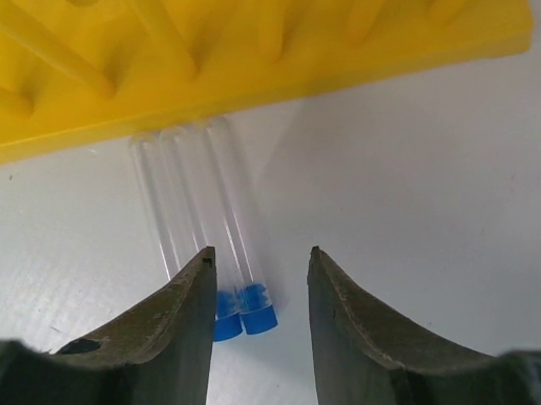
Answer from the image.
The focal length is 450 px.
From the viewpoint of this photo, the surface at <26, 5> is 6.7 inches away.
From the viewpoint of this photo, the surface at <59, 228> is 7.1 inches away.
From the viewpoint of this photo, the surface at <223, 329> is 6.7 inches away.
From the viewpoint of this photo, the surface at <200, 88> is 6.6 inches away.
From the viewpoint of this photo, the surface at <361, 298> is 4.0 inches away.
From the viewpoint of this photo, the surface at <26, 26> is 4.4 inches away.
